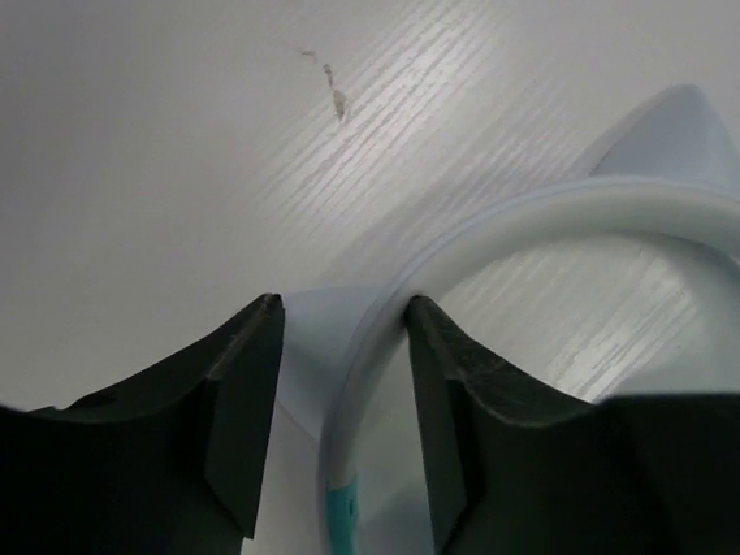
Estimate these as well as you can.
[request] What's the depth to the pointed ear at (x=674, y=138)? Use a full sentence.
[reply] From the viewpoint of this photo, the pointed ear at (x=674, y=138) is 16.3 centimeters away.
[request] Does reaching the pointed ear at (x=674, y=138) mean moving the hand left or right? Use a full sentence.
[reply] To reach the pointed ear at (x=674, y=138), the hand has to go right.
